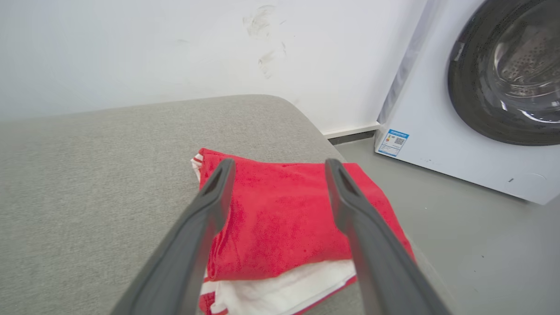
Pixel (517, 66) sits fifty-eight centimetres from the camera.
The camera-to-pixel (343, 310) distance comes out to nineteen centimetres.
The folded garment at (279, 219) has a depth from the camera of twenty-one centimetres.
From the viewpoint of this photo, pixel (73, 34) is forty-two centimetres away.
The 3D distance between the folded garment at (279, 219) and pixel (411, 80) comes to sixty-seven centimetres.
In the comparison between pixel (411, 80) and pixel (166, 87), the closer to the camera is pixel (166, 87).
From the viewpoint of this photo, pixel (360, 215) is eight centimetres away.
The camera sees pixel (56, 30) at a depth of forty centimetres.
